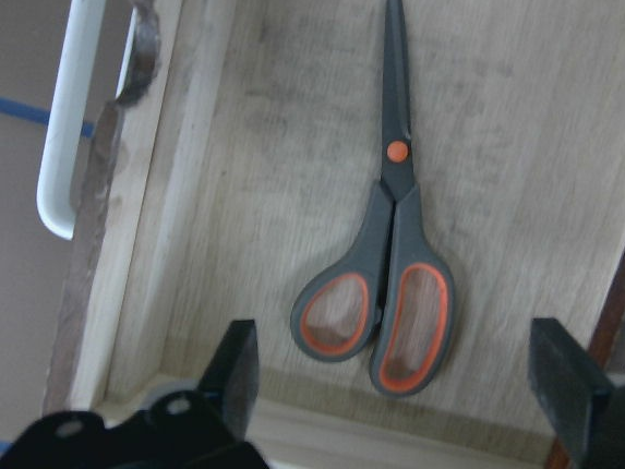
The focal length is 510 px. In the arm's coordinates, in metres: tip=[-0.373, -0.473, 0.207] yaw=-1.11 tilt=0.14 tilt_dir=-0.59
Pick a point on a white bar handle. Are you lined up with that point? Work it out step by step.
White bar handle: at (88, 2)
Going straight down, the gripper lands at: (364, 263)
Offset right in the picture ≈ -0.114 m
Offset up in the picture ≈ 0.117 m
Picture right, in the arm's axes = (cos(yaw), sin(yaw)) = (cos(-1.11), sin(-1.11)) = (0.445, -0.896)
Picture up, in the arm's axes = (-sin(yaw), cos(yaw)) = (0.896, 0.445)
Move = offset right * picture right + offset up * picture up = -0.114 * (0.445, -0.896) + 0.117 * (0.896, 0.445) = (0.054, 0.154) m
Target = tip + move = (-0.373, -0.473) + (0.054, 0.154) = (-0.319, -0.319) m
Distance to move = sqrt(0.054^2 + 0.154^2) = 0.163 m
Lined up (within 0.02 m)? 0.163 >= 0.02, so no
